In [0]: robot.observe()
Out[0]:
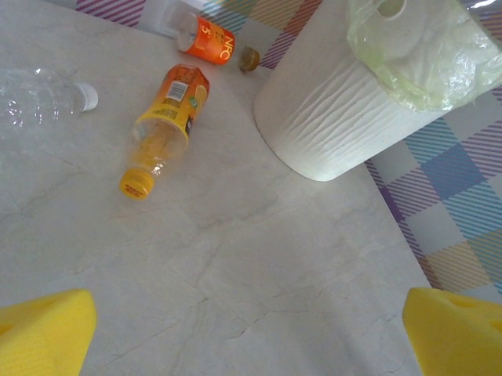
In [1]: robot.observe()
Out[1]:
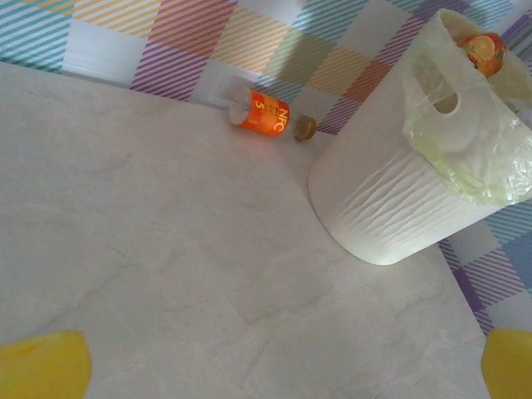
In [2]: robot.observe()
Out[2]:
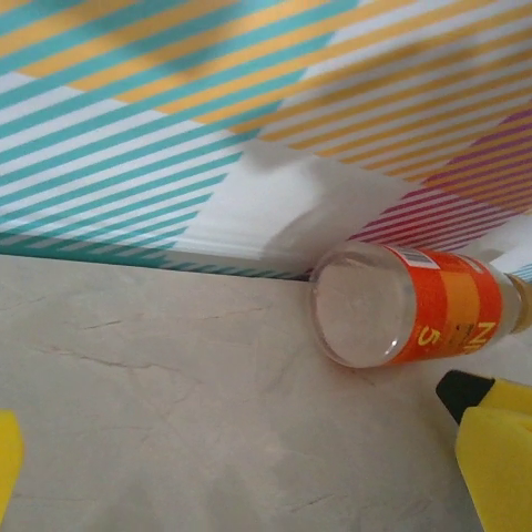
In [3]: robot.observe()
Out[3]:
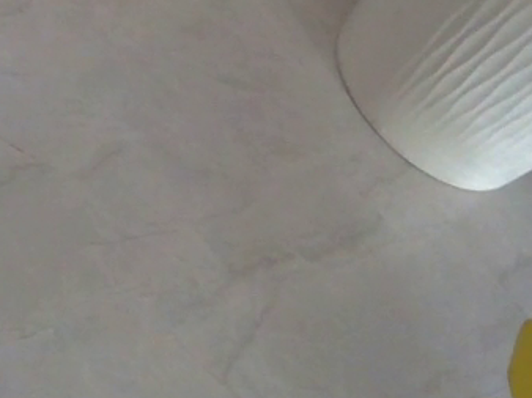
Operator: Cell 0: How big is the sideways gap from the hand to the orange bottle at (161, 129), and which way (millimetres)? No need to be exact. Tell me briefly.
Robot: It comes to 93 millimetres left.
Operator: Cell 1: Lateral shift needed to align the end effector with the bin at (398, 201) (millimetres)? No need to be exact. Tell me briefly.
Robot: It's 151 millimetres right.
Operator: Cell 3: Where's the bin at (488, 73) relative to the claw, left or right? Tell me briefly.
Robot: Should be right.
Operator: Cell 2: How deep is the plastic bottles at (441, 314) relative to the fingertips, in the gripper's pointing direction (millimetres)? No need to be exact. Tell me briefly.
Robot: The plastic bottles at (441, 314): 97 millimetres.
